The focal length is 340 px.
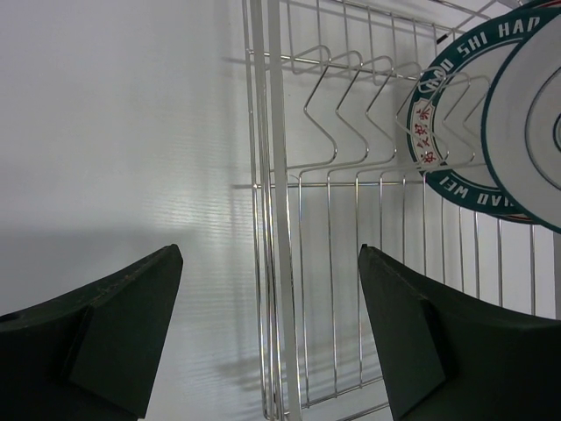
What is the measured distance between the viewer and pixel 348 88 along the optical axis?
345 millimetres

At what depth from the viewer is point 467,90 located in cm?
33.3

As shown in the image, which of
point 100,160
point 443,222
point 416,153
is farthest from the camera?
point 443,222

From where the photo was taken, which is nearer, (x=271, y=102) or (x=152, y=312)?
(x=152, y=312)

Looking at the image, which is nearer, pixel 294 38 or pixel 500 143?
pixel 500 143

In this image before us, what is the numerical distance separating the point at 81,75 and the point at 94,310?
224 mm

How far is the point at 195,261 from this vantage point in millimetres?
278

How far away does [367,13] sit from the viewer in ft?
1.177

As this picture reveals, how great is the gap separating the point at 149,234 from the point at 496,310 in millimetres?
238

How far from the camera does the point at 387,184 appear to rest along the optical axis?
368mm

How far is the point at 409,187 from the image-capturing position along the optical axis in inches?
15.08

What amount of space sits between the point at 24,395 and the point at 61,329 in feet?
0.040

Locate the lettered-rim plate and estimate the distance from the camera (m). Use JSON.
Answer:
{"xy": [427, 132], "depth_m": 0.358}

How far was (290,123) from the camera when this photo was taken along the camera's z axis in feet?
1.041

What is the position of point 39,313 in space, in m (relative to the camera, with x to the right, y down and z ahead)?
(-0.056, 0.023, 0.077)

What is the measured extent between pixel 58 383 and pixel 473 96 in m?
0.377

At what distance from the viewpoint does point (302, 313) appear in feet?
1.057

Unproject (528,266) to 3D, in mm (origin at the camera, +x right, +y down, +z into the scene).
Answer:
(349, 79, 486)
